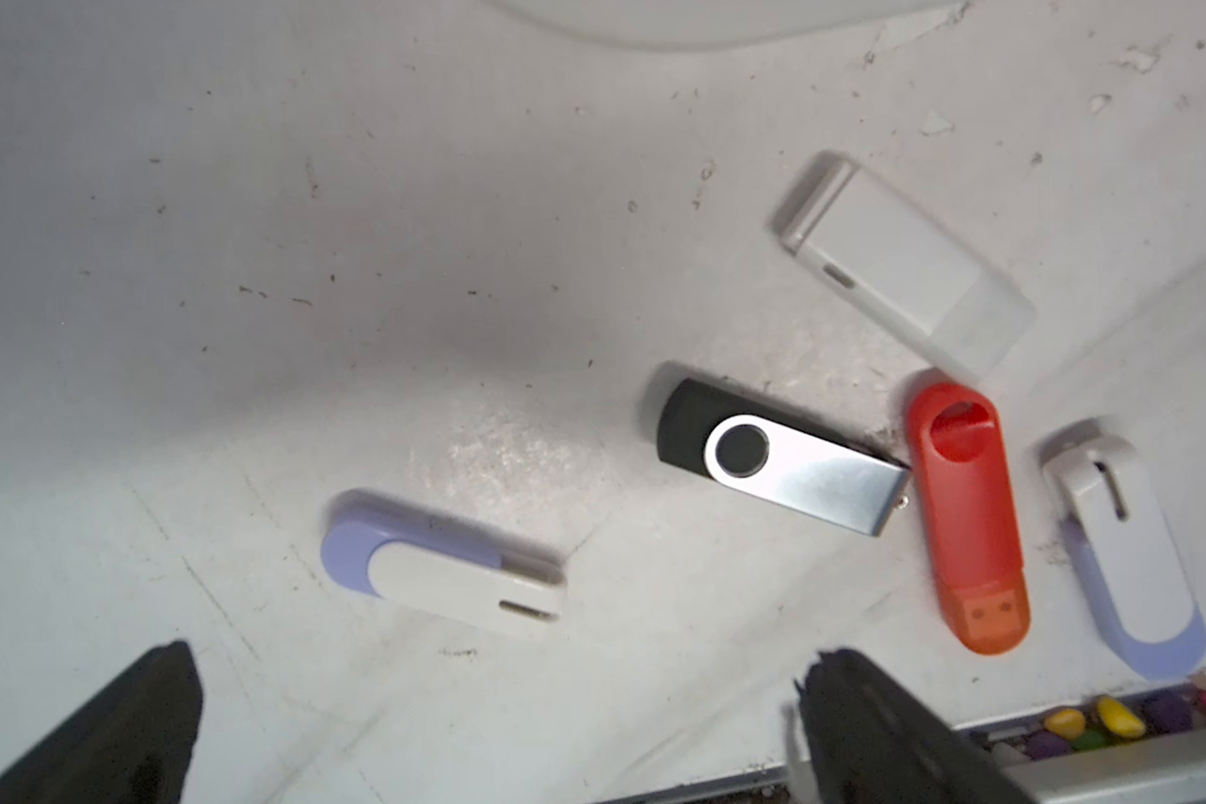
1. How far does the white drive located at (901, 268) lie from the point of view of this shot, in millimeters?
Its depth is about 132 mm.
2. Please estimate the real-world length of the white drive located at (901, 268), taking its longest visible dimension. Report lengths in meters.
That's around 0.055 m.
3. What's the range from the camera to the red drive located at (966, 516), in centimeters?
Somewhere near 14.3 cm.
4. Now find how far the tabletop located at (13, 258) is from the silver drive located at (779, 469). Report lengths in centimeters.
My estimate is 18.0 cm.
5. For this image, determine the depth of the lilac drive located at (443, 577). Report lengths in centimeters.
Roughly 15.4 cm.
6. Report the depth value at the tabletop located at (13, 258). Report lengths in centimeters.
14.6 cm or so.
